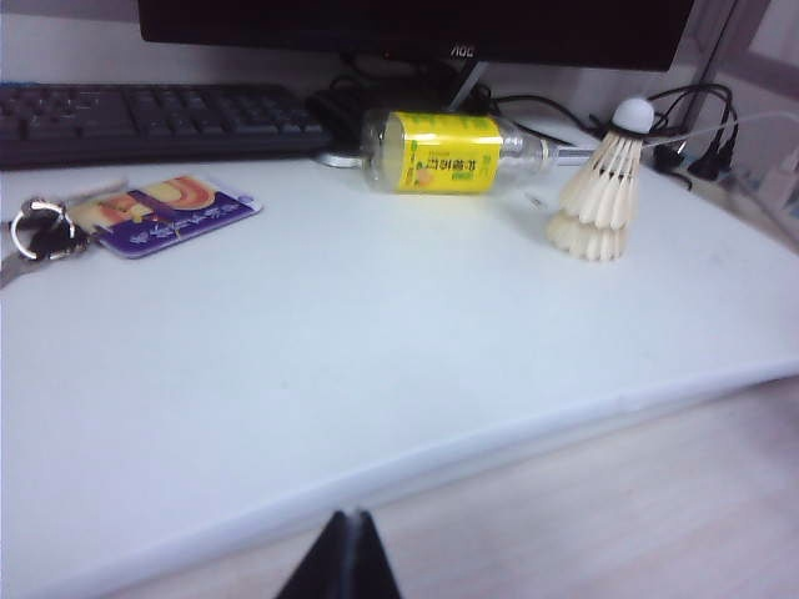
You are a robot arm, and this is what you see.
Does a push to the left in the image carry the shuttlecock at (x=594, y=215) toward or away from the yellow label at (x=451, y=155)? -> Toward
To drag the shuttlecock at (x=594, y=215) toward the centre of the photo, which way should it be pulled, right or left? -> Left
